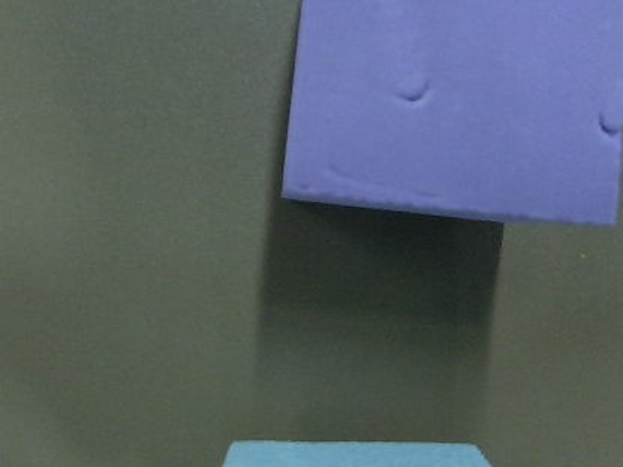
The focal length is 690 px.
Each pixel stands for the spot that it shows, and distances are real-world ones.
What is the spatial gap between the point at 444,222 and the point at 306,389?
0.187 feet

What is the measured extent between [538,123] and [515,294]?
0.07 meters

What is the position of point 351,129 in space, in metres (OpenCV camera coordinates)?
(0.007, -0.018, 0.122)

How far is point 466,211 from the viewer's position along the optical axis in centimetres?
12.4

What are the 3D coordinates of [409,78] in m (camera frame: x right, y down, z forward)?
(0.017, -0.027, 0.122)

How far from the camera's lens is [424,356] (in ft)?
0.60

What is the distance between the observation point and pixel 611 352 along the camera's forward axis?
18.7 centimetres

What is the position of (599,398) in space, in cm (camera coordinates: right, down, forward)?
(7.7, 4.4, 18.7)

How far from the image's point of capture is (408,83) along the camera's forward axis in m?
0.12

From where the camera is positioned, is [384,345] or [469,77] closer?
[469,77]

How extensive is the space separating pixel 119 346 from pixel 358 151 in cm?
9.2

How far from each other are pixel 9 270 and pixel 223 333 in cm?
5.7

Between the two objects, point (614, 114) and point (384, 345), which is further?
point (384, 345)

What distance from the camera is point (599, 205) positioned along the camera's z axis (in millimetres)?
124

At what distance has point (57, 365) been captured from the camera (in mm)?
178

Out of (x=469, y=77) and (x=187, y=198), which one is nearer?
(x=469, y=77)

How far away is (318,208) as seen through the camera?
181 mm

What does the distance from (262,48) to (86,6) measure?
47 millimetres

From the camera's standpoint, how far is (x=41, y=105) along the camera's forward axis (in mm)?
176

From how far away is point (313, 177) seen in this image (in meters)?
0.12

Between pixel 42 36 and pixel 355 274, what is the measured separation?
0.10 metres
